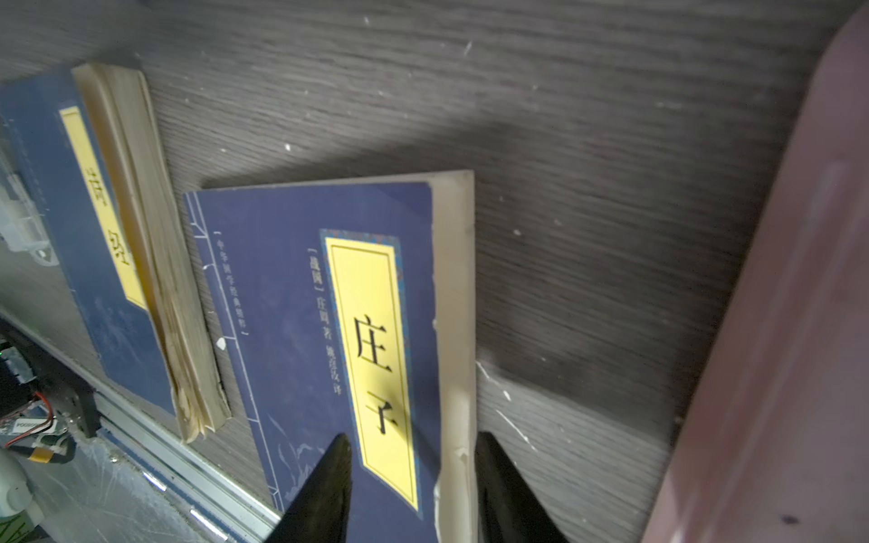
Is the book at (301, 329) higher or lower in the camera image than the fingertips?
Higher.
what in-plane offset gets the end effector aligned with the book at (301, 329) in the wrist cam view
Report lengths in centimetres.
5cm to the left, then 1cm up.
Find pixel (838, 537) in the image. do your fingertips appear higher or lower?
Higher.
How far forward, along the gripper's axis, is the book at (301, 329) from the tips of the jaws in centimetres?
4cm.
